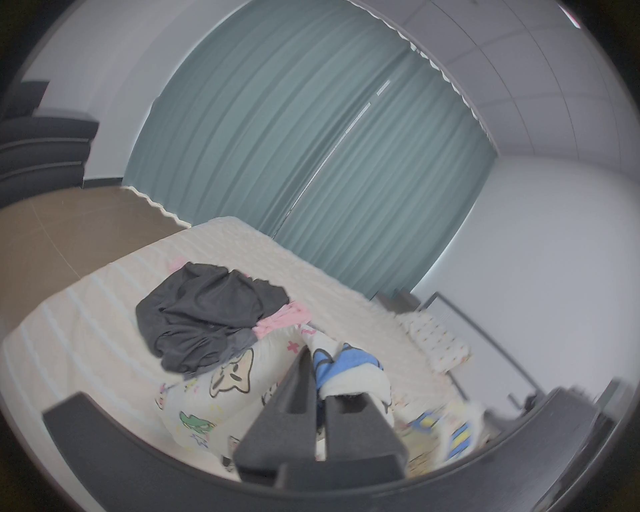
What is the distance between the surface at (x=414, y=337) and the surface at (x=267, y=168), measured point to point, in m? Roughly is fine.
1.8

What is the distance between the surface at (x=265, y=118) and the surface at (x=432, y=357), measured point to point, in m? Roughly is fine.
2.2

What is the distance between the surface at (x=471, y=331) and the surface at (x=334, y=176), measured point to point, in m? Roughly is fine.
1.8

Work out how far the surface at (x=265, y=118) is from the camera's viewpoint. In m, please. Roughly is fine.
1.1

